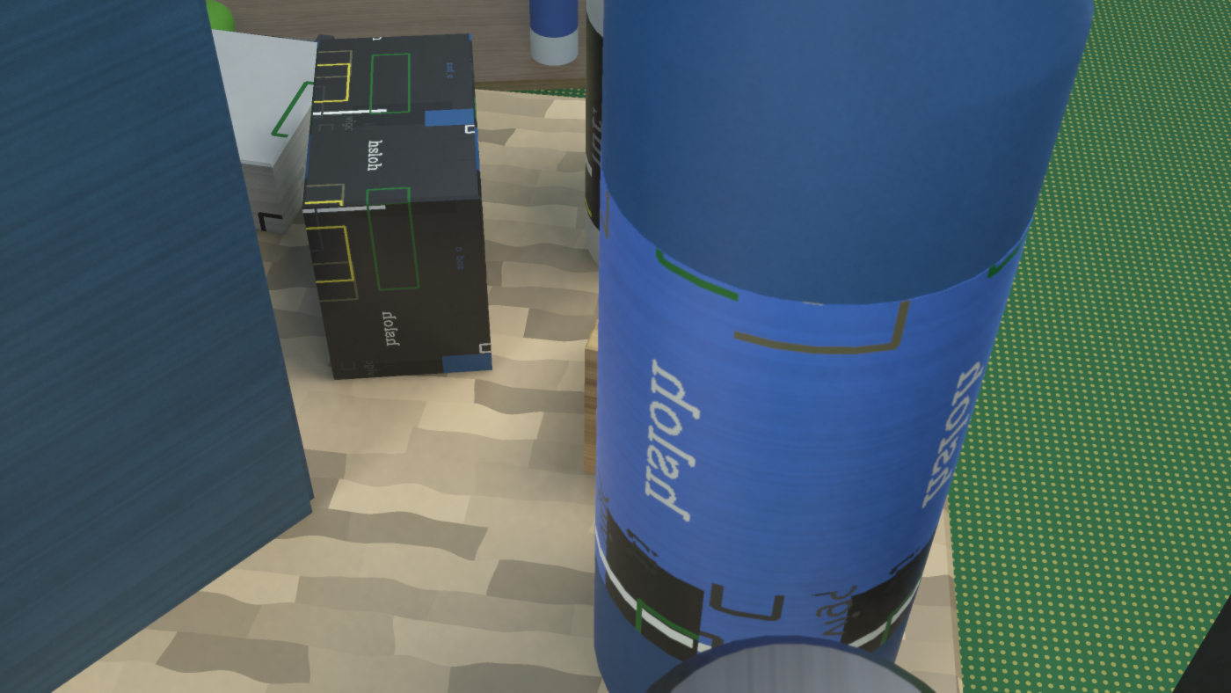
what is distance of the box at 397,207 to the camera
[metres] A rough figure will do.
Answer:
0.36
what is distance of point 31,455 to the camera
[metres] A rough figure will do.
Answer:
0.28
what is distance of point 826,231 to the camera
[metres] A rough figure will do.
Answer:
0.20
what is distance of point 16,265 to the camera
[metres] A rough figure will do.
Answer:
0.25
what is distance of point 586,559 to the camera
[metres] A rough figure will do.
Answer:
0.36
what is distance of point 1188,599 to the camera
[metres] A rough figure will do.
Answer:
1.13
For this image, determine the depth of point 816,47. [metres] A rough figure will do.
Answer:
0.18
